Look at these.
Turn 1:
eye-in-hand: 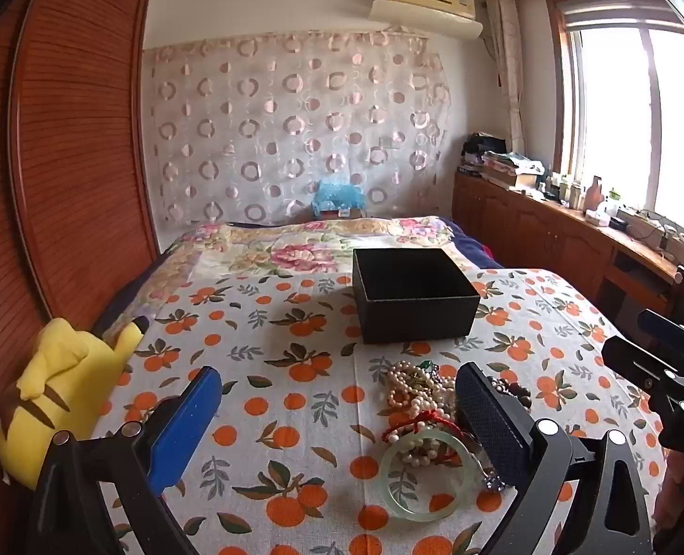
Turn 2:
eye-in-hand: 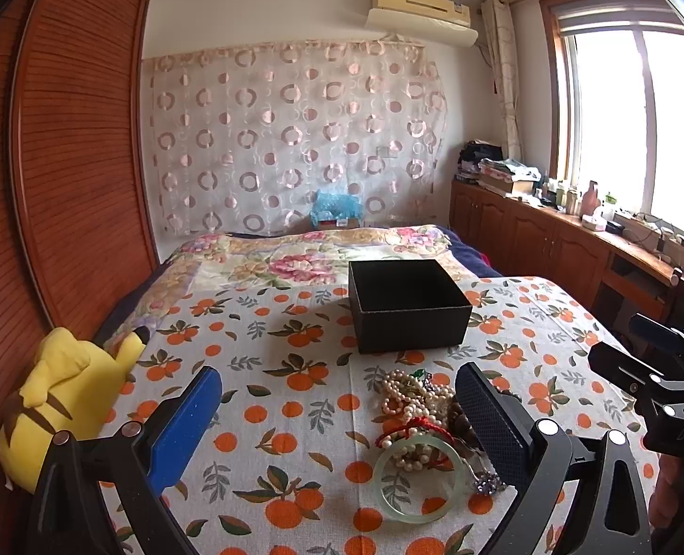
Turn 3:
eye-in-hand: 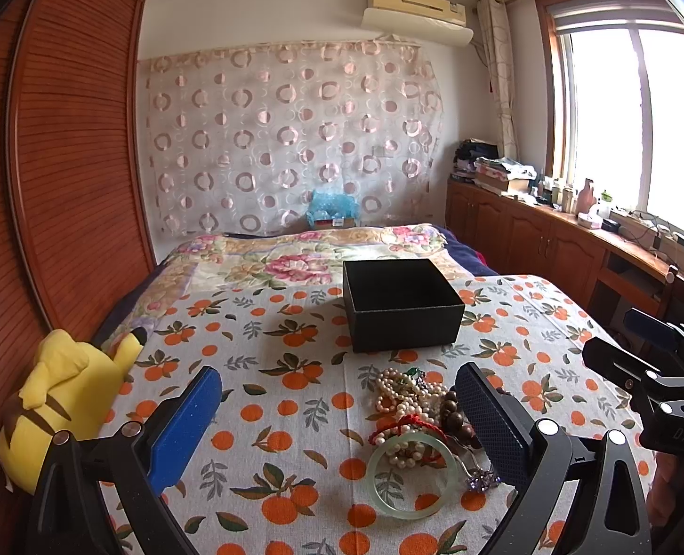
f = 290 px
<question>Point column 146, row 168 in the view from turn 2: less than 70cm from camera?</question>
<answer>no</answer>
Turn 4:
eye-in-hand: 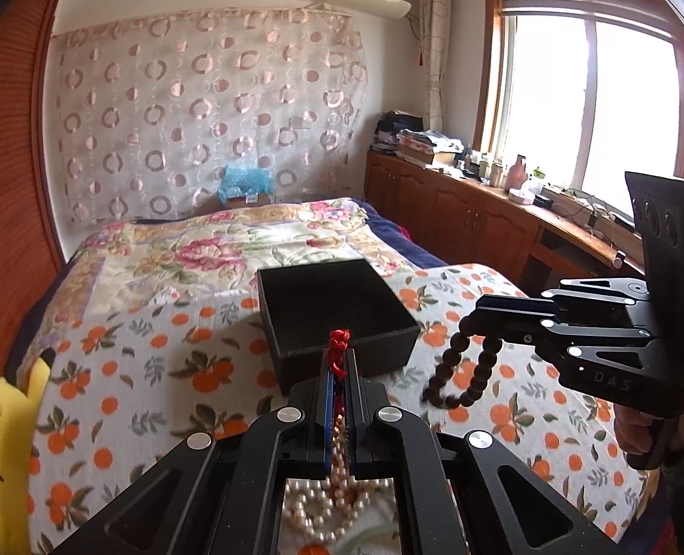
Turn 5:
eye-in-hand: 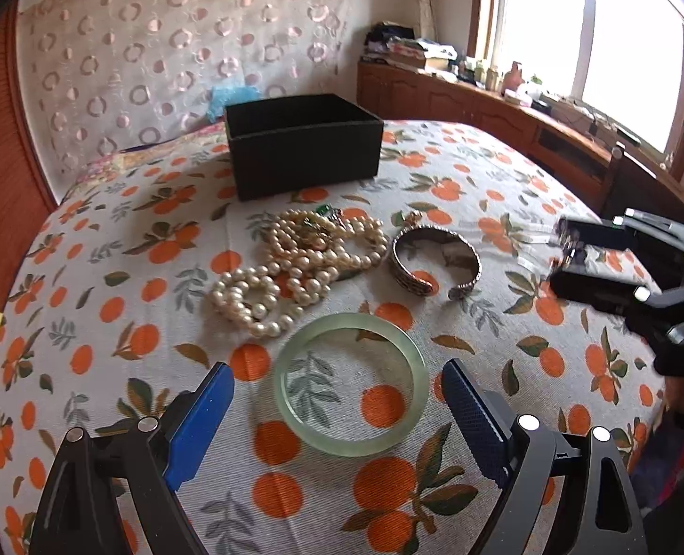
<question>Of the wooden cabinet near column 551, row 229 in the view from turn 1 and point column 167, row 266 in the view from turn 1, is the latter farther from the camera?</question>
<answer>no</answer>
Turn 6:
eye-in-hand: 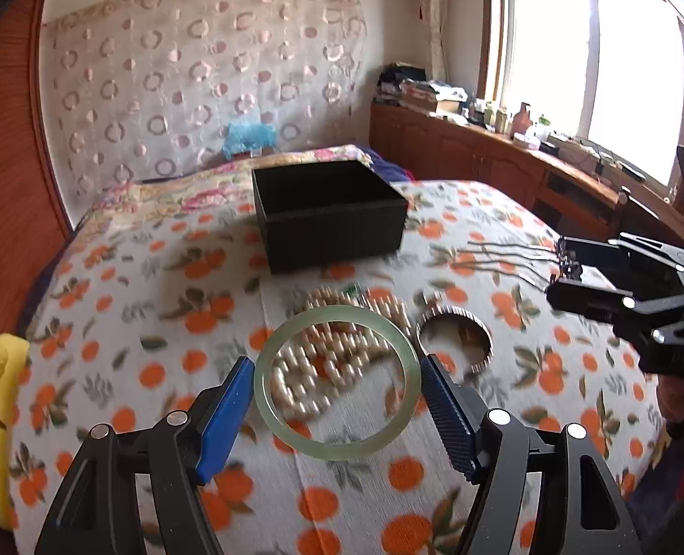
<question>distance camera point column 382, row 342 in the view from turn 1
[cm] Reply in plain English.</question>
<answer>That's 31cm.</answer>
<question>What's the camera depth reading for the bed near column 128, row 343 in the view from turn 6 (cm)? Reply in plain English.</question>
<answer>The depth is 18cm.</answer>
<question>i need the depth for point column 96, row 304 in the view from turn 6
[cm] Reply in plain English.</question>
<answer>21cm from the camera.</answer>
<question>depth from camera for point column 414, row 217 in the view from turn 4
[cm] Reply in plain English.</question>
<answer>190cm from the camera.</answer>
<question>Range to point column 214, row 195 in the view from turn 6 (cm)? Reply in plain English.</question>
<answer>Somewhere near 106cm.</answer>
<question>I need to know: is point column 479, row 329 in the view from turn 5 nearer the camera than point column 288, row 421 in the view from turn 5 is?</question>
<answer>no</answer>
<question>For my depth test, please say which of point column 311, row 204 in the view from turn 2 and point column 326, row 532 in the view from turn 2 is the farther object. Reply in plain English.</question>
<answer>Point column 311, row 204 in the view from turn 2 is further away.</answer>
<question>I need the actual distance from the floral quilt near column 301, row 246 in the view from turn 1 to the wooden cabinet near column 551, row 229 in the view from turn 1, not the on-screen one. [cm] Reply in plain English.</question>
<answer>Estimated: 134cm.</answer>
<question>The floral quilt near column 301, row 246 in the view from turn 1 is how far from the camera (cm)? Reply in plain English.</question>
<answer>It's roughly 131cm from the lens.</answer>
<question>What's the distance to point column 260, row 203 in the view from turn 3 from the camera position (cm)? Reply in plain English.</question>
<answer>Maybe 208cm.</answer>
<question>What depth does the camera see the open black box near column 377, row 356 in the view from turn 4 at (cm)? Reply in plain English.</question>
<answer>It's roughly 25cm from the lens.</answer>
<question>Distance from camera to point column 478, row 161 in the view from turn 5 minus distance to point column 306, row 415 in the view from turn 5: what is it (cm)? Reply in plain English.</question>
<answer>Point column 478, row 161 in the view from turn 5 is 20cm farther back.</answer>
